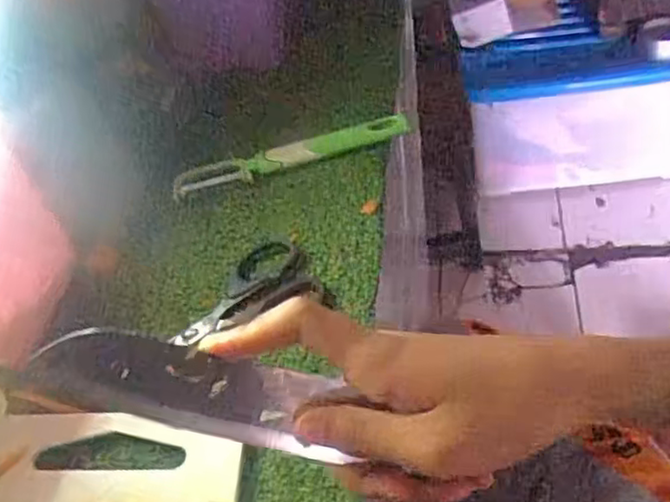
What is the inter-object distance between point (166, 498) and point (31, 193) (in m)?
0.20

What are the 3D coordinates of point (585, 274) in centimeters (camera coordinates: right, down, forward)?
(59.5, 5.6, 155.4)

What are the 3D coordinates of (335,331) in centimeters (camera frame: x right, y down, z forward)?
(0.0, 3.3, 27.0)

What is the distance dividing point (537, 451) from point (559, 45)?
1.38 metres

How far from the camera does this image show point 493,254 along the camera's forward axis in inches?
64.35

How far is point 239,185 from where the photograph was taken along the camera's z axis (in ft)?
1.53

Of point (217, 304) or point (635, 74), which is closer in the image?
point (217, 304)

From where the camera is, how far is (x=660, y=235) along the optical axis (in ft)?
5.40

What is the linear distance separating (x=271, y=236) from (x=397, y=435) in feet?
0.67

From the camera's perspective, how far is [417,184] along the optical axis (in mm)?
1344

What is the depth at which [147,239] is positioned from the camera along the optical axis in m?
0.45

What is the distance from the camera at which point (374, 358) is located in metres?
0.27

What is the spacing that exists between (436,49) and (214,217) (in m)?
1.12

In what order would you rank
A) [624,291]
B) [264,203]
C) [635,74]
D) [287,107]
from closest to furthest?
[264,203] → [287,107] → [635,74] → [624,291]

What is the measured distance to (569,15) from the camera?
153.8cm

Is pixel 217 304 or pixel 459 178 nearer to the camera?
pixel 217 304

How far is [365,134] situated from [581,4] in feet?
4.17

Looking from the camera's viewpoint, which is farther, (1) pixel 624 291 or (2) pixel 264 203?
(1) pixel 624 291

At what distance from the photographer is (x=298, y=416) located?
283mm

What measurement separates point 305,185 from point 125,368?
0.22 meters

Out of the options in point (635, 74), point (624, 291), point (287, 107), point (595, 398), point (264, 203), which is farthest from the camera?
point (624, 291)

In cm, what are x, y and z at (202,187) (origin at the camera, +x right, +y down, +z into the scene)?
(-9.4, -4.5, 46.6)

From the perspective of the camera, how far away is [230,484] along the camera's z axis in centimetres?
33.4
